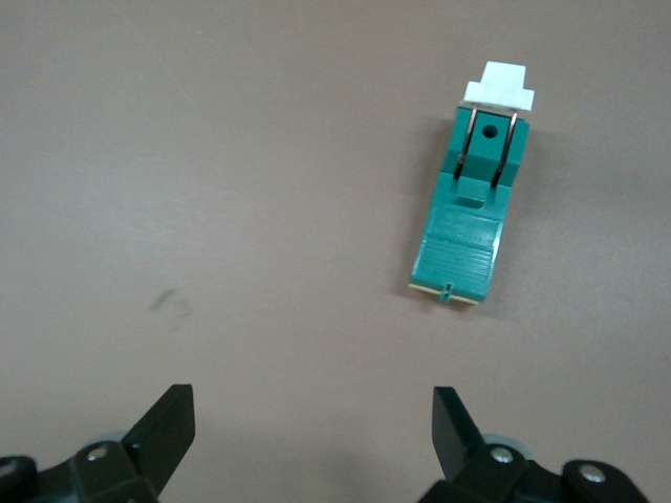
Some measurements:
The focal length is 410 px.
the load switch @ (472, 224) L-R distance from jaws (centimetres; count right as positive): +8.7
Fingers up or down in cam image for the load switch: up
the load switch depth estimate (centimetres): 23.5
